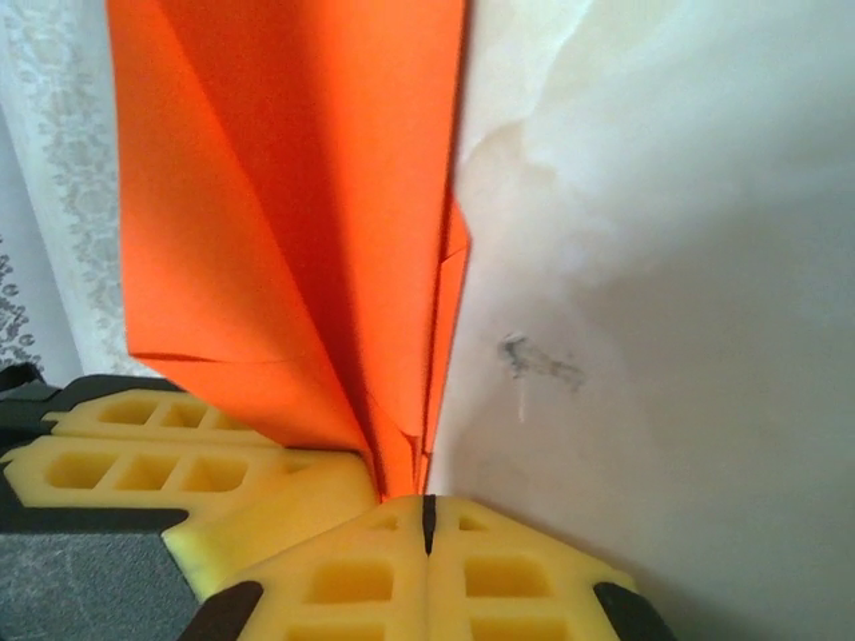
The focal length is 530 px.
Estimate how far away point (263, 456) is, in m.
0.10
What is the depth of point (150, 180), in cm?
7.6
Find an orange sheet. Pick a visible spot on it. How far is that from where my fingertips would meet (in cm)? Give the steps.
Where the fingertips would meet: pixel (431, 524), depth ≈ 9.3 cm
Orange sheet: pixel (295, 241), depth ≈ 8.8 cm
Ahead = object depth - fingertip depth = 8.8 - 9.3 = -0.5 cm
Right of the fingertips ≈ -2.3 cm
Down from the fingertips ≈ -5.0 cm
Straight-line distance = √(ahead² + right² + down²) = √((-0.5)² + (-2.3)² + (-5.0)²) = 5.5 cm
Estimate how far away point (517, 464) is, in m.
0.08
